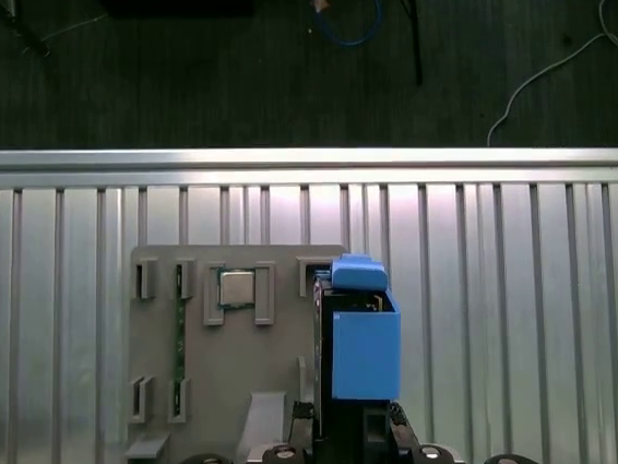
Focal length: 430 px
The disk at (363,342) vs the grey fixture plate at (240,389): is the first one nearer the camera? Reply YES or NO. YES
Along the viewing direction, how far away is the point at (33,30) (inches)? 49.4 inches
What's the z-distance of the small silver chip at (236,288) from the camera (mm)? 405 millimetres
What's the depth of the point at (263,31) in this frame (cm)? 127.6 centimetres
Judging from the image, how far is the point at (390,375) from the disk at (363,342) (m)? 0.012 metres
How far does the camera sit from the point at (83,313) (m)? 0.414 metres
